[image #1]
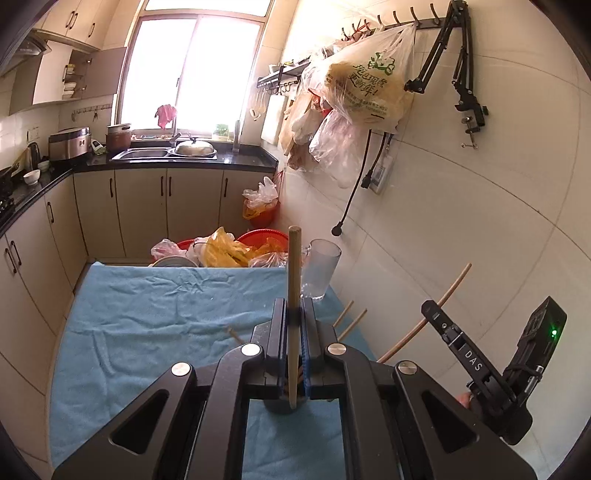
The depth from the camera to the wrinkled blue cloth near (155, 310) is 43 cm.
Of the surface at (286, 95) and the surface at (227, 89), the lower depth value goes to the surface at (286, 95).
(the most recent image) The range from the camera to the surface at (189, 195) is 132 cm.
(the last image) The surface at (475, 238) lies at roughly 36 cm from the camera.
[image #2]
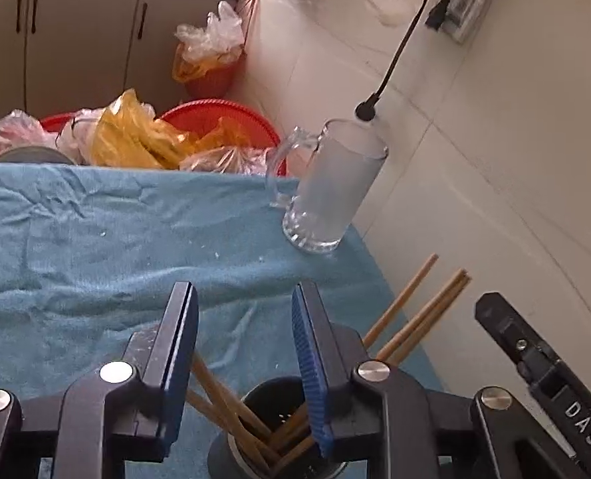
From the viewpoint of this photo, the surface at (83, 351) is 31 cm away.
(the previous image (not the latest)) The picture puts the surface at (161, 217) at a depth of 132 cm.
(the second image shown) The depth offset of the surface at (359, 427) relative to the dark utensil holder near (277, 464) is -15 cm.
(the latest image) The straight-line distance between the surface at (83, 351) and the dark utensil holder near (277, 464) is 20 cm.
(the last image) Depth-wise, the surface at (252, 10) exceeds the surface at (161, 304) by 72 cm.
